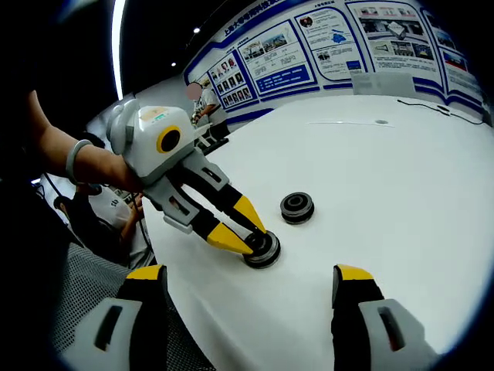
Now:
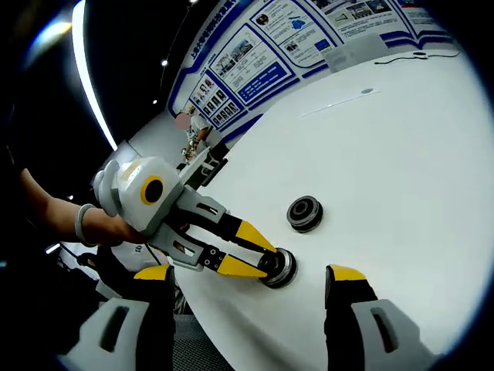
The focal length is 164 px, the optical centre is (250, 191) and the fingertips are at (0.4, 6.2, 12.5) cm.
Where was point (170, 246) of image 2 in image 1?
[165, 200]
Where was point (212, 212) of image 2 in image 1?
[215, 179]
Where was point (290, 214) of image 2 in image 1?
[284, 204]
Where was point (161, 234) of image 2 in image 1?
[159, 186]
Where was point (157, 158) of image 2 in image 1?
[182, 111]
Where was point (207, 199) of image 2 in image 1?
[213, 166]
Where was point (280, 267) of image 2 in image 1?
[266, 248]
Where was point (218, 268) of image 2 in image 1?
[209, 233]
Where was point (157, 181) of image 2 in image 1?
[177, 132]
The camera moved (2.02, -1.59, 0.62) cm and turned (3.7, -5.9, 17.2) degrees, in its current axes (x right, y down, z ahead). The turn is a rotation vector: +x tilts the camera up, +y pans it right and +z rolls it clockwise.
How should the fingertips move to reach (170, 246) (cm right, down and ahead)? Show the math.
In image 1: (165, 200)
Lens distortion: too large to triangulate
Depth by eye ~ 14.9 cm
Right of the camera ~ -8.3 cm
Down from the camera ~ 5.7 cm
From the fingertips = (right, down, depth) - fingertips = (-8.3, 5.7, 14.9) - (0.4, 6.2, 12.5) = (-8.7, -0.5, 2.4) cm
Would closing now pinch that exact spot? no
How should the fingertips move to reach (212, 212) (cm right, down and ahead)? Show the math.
In image 1: (215, 179)
Lens distortion: small
Corrected for the turn = (215, 179) rotated by (-3.7, 5.9, -17.2) degrees = (232, 198)
Disparity in x = 232 - 212 = 20 px
Pixels from centre = 232 - 250 = -18 px
Depth = (focal length * move right - pixels from centre * move ahead) / disparity = (164 * 2.02 - (-18) * 0.62) / 20 = (331.28 - (-11.16)) / 20 = 342.44 / 20 = 17.1 cm
Right of the camera = (x - centre x) * depth / focal length = (212 - 250) * 17.1 / 164 = -4.0 cm
Down from the camera = (y - centre y) * depth / focal length = (212 - 191) * 17.1 / 164 = 2.2 cm
From the fingertips = (right, down, depth) - fingertips = (-4.0, 2.2, 17.1) - (0.4, 6.2, 12.5) = (-4.4, -4.0, 4.6) cm
Would closing now pinch that exact spot? no
